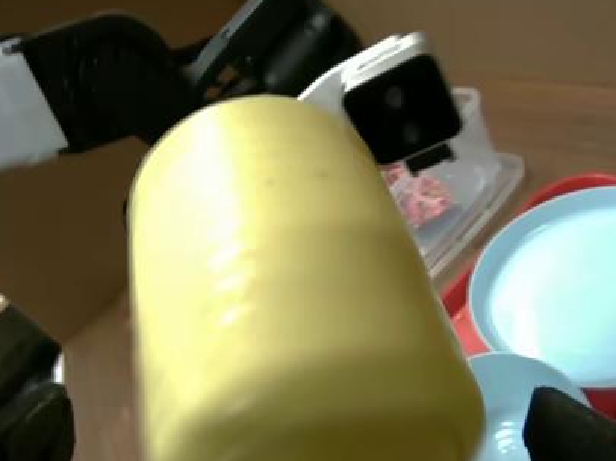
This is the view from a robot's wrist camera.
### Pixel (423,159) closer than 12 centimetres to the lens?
no

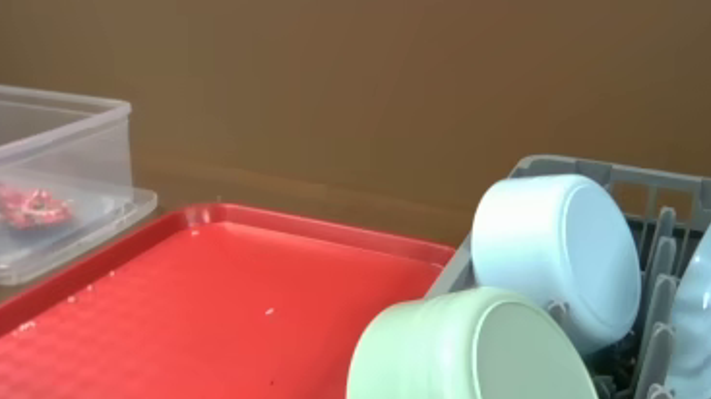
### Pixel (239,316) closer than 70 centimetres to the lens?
yes

